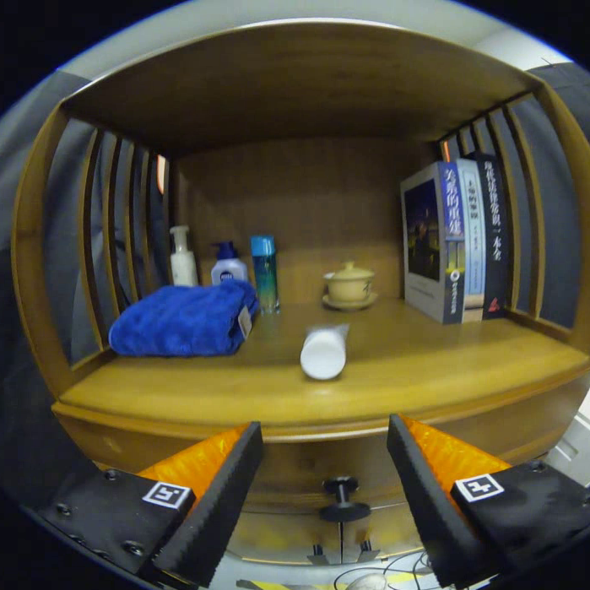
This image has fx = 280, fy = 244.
Q: the white tube, width
(in centimeters) Digits only.
A: 4.1
Q: Next: the white tube or the blue towel, which is closer to the camera?
A: white tube
Q: Work out how far the countertop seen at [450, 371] is from the camera's viewpoint. (in centimeters) Digits only.
A: 24.4
Q: What is the true 3D distance from the blue towel seen at [184, 319] to the white tube seen at [324, 352]? (in centimeters) Digits only.
A: 18.3
